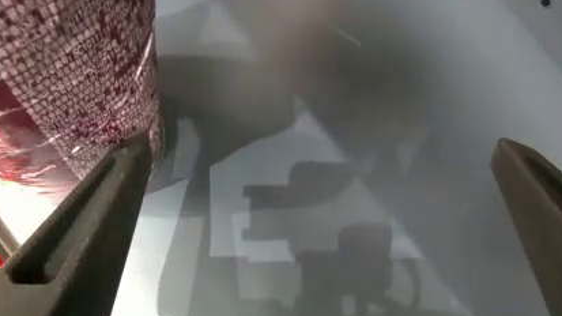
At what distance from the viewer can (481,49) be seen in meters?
0.266

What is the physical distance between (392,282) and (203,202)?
0.094 m

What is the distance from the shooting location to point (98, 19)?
7.6cm

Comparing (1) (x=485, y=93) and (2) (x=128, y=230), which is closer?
(2) (x=128, y=230)

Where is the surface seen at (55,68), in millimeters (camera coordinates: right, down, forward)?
(-39, -16, 79)

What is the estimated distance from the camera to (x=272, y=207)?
0.202 metres

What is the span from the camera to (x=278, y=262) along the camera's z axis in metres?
0.195

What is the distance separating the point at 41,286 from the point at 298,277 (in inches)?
5.32

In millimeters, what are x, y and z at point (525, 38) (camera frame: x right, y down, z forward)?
(157, -76, 279)

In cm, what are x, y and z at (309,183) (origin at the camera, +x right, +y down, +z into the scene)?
(1.4, 1.2, 21.0)

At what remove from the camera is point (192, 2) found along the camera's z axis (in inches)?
9.16

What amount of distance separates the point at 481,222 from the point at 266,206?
11.1cm

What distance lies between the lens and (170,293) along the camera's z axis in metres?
0.184

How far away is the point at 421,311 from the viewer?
0.202 meters

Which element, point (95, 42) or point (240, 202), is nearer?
point (95, 42)

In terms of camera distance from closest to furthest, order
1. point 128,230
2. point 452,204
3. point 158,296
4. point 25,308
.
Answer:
1. point 25,308
2. point 128,230
3. point 158,296
4. point 452,204

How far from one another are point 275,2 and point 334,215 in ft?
0.401

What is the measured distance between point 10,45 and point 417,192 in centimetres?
19.1

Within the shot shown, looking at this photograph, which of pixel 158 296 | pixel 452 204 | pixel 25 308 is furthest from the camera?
pixel 452 204

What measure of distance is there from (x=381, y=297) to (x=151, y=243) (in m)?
0.105

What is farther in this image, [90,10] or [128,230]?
[128,230]

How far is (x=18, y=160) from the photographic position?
0.106 meters

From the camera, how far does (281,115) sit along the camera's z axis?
8.68 inches
